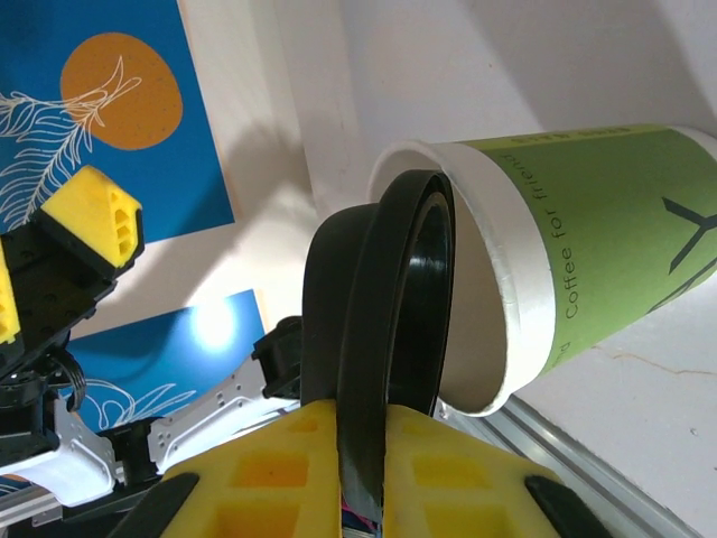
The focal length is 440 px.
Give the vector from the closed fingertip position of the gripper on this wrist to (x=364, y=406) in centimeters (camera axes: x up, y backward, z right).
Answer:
(0.9, 1.5, 0.0)

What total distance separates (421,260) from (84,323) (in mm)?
715

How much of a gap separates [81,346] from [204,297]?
8.07 inches

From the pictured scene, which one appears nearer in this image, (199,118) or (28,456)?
(28,456)

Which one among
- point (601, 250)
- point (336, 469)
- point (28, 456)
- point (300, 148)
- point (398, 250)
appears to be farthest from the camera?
point (300, 148)

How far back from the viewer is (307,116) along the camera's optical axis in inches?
24.52

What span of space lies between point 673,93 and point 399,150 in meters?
0.108

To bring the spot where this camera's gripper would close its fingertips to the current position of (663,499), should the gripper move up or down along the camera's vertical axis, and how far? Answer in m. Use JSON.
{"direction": "down", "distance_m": 0.077}

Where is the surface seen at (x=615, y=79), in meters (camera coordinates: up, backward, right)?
(0.077, -0.176, 0.105)

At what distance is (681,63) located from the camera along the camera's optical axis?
152 mm

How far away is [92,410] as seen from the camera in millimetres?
735

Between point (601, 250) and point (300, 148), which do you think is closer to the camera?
point (601, 250)

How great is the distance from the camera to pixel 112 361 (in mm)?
728

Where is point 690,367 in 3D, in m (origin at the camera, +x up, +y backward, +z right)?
(-0.040, -0.178, 0.137)

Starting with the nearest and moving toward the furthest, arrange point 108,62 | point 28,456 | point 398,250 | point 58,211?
point 398,250, point 58,211, point 28,456, point 108,62

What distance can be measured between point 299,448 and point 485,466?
0.030m

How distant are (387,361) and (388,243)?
0.024 meters

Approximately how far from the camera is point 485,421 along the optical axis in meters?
0.365

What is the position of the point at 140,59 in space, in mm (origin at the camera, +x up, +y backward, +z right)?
(308, -642, -317)

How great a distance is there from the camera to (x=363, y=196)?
492 mm

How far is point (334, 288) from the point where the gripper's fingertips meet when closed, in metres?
0.032

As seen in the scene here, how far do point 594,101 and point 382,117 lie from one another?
225 millimetres

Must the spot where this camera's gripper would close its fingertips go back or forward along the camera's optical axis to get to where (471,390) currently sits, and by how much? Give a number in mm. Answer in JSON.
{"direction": "forward", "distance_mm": 46}

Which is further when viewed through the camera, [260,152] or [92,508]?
[260,152]

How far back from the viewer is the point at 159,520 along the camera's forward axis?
0.053 m

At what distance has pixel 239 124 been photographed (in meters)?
0.712

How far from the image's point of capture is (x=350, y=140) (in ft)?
1.592
